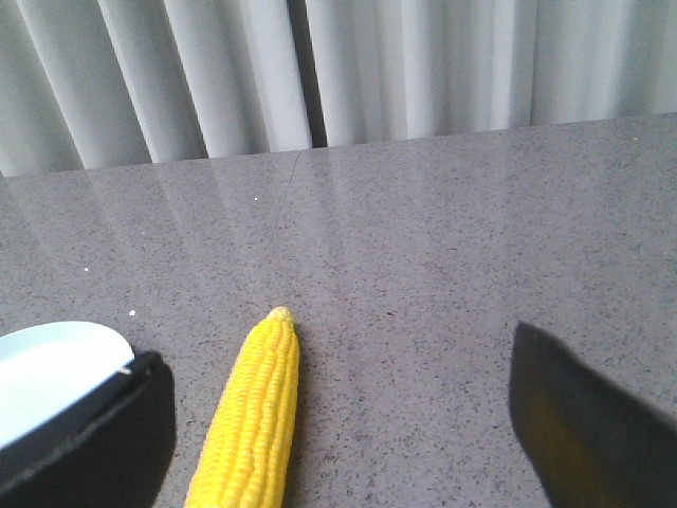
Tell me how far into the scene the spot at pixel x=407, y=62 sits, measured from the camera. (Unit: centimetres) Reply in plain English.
The camera sees the spot at pixel x=407, y=62 at a depth of 67.3 centimeters.
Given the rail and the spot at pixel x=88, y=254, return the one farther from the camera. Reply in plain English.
I can't see the rail here.
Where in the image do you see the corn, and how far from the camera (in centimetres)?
x=252, y=415, 30.1 centimeters
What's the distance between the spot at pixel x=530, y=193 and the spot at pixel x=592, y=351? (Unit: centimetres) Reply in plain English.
Measured point to point, the spot at pixel x=530, y=193 and the spot at pixel x=592, y=351 are 23.2 centimeters apart.
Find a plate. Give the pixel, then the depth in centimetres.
x=48, y=376, 41.7 centimeters
